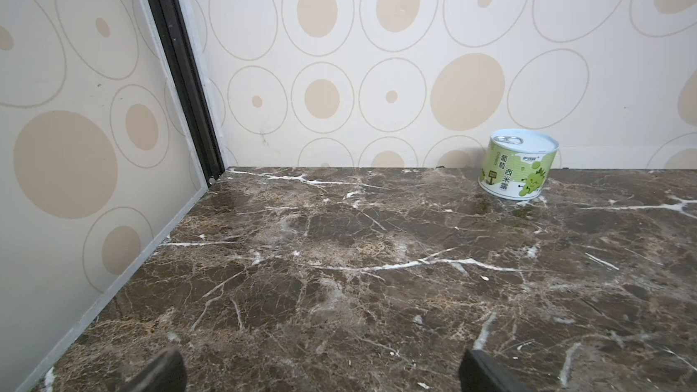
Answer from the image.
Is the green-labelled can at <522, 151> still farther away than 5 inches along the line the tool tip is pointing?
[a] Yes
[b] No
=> [a]
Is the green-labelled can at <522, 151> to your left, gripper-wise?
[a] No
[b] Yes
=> [a]
